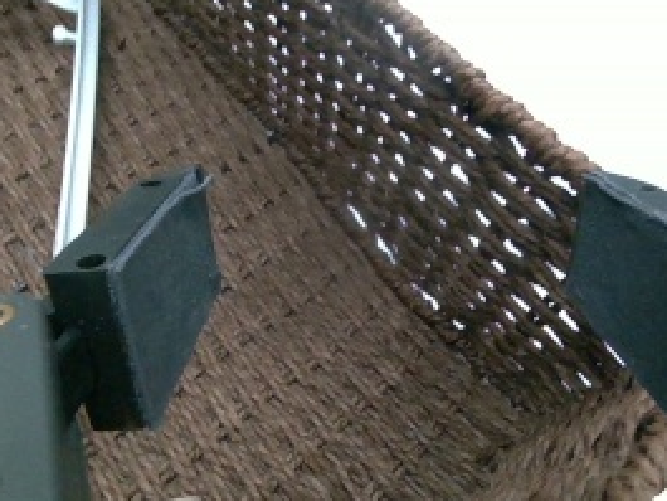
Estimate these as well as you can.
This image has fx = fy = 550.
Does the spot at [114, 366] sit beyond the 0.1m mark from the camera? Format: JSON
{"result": false}
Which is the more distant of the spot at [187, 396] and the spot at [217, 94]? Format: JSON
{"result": "spot at [217, 94]"}
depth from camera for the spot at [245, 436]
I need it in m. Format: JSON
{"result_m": 0.212}
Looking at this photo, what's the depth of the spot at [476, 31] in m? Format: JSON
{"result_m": 0.359}
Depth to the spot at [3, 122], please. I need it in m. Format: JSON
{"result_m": 0.274}
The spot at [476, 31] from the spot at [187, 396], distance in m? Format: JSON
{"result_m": 0.291}
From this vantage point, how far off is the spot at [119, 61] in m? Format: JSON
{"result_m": 0.301}
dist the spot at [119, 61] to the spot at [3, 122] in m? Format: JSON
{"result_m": 0.066}
